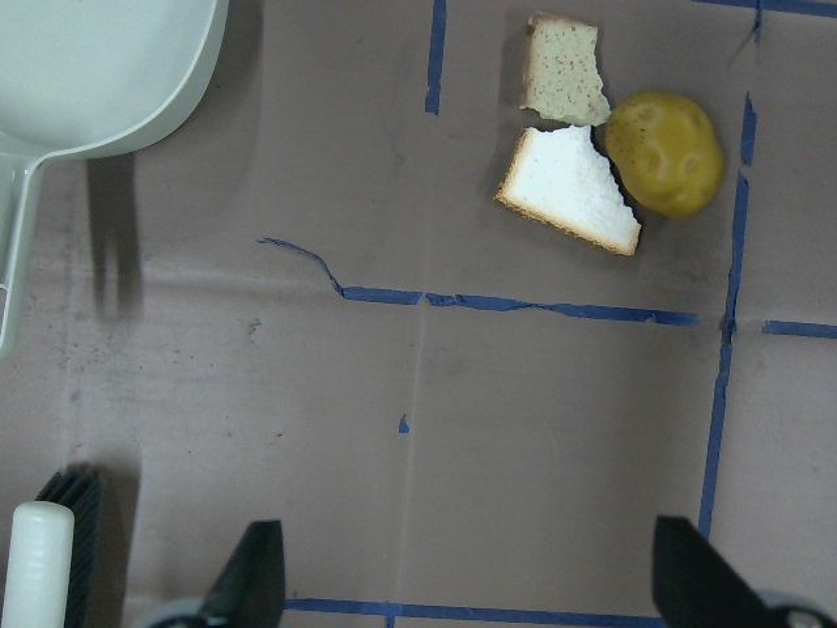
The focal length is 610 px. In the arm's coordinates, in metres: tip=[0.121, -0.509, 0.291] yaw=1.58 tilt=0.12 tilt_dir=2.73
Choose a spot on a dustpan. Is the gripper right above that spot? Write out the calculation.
Dustpan: pixel (102, 77)
Spot straight below the gripper: (420, 390)
Gap right in the image ≈ -0.220 m
Gap up in the image ≈ 0.230 m
Image right, in the arm's axes = (cos(yaw), sin(yaw)) = (cos(1.58), sin(1.58)) = (-0.009, 1.000)
Image up, in the arm's axes = (-sin(yaw), cos(yaw)) = (-1.000, -0.009)
Move = gap right × image right + gap up × image up = -0.220 × (-0.009, 1.000) + 0.230 × (-1.000, -0.009) = (-0.228, -0.222) m
Target = tip + move = (0.121, -0.509) + (-0.228, -0.222) = (-0.107, -0.731) m
Length of the move = √((-0.228)² + (-0.222)²) = 0.318 m
Lined up (within 0.02 m)? 0.318 ≥ 0.02, so no
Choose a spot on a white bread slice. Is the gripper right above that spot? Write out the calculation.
White bread slice: pixel (559, 183)
Spot straight below the gripper: (420, 390)
Gap right in the image ≈ 0.101 m
Gap up in the image ≈ 0.147 m
Image right, in the arm's axes = (cos(yaw), sin(yaw)) = (cos(1.58), sin(1.58)) = (-0.009, 1.000)
Image up, in the arm's axes = (-sin(yaw), cos(yaw)) = (-1.000, -0.009)
Move = gap right × image right + gap up × image up = 0.101 × (-0.009, 1.000) + 0.147 × (-1.000, -0.009) = (-0.148, 0.100) m
Target = tip + move = (0.121, -0.509) + (-0.148, 0.100) = (-0.027, -0.409) m
Length of the move = √((-0.148)² + 0.100²) = 0.179 m
Lined up (within 0.02 m)? 0.179 ≥ 0.02, so no
